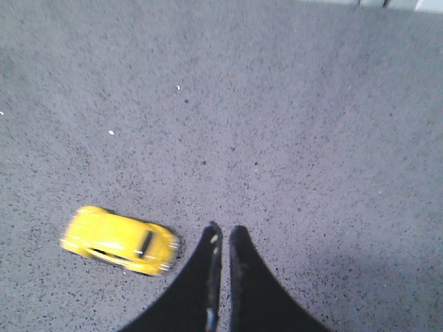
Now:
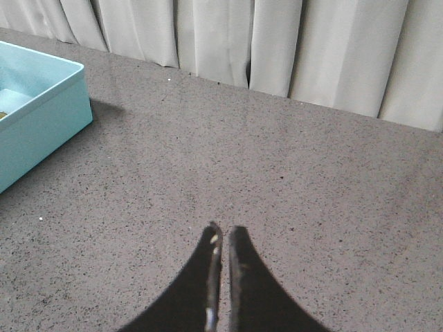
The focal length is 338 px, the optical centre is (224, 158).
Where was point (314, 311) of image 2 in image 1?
hidden
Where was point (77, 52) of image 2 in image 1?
out of view
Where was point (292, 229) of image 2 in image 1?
[204, 162]
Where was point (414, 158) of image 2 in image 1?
[328, 46]
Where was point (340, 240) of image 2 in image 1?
[256, 162]
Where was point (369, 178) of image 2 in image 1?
[281, 82]
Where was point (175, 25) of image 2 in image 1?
out of view
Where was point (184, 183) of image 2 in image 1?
[71, 135]
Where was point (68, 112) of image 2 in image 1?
out of view
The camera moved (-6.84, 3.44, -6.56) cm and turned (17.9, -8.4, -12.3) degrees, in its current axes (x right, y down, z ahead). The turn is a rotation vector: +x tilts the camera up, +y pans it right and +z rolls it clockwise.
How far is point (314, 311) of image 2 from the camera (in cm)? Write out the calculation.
Same point in image 1: hidden, so can't triangulate
Depth by eye ≈ 36.3 cm
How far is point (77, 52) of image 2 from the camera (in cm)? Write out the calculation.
Same point in image 1: out of view, so can't triangulate
Depth by eye ≈ 77.1 cm
